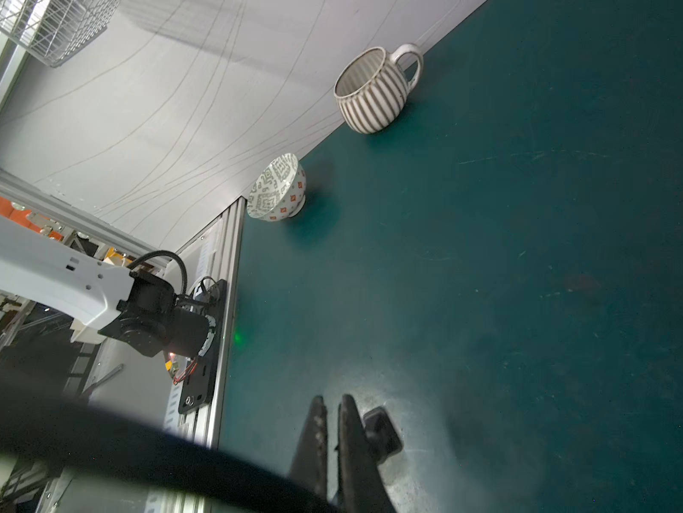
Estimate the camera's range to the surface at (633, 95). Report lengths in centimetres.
26.1 centimetres.
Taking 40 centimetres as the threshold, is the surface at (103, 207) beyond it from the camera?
Yes.
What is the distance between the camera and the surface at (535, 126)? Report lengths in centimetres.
30.4 centimetres.
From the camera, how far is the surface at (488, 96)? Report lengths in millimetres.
361 millimetres.
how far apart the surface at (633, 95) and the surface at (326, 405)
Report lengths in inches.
15.3 inches.
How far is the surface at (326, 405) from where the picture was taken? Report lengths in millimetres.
300 millimetres.
